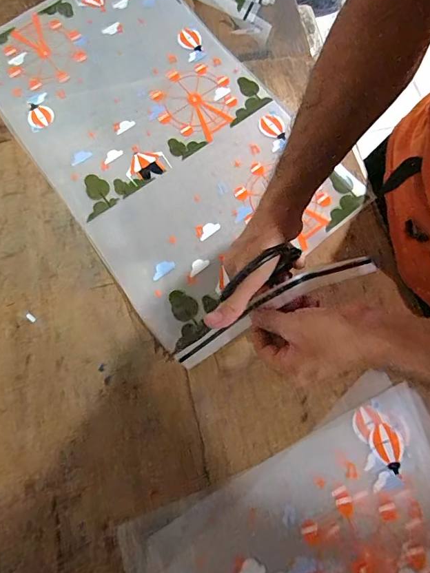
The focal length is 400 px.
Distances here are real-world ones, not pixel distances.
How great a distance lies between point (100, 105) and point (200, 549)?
55.8 centimetres

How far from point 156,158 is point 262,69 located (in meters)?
0.221

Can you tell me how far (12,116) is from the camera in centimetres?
56.2

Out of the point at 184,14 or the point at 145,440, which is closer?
the point at 145,440

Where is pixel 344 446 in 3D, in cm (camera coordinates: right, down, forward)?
(14.1, 16.5, 48.6)

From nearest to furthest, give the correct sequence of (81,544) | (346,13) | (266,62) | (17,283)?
(346,13) < (81,544) < (17,283) < (266,62)

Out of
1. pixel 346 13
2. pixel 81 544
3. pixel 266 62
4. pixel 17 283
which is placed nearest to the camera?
pixel 346 13

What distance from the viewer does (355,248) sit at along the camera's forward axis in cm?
53.1

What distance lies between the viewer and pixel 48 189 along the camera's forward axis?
545mm

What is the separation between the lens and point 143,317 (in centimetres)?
50.8

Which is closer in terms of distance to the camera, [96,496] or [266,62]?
[96,496]

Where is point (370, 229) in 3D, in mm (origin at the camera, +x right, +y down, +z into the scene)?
(208, -81, 534)

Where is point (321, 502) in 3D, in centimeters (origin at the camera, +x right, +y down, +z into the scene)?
(11.1, 21.4, 47.7)

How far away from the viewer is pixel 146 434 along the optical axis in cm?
49.1

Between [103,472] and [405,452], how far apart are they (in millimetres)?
324

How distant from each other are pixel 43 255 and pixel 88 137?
183mm

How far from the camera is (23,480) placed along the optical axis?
18.94 inches

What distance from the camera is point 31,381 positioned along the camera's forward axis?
0.499 m

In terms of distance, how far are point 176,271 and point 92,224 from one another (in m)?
0.131

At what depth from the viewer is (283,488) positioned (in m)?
0.480

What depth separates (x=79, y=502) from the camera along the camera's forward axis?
478mm

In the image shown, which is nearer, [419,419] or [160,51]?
[419,419]

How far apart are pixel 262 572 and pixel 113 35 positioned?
0.715 meters
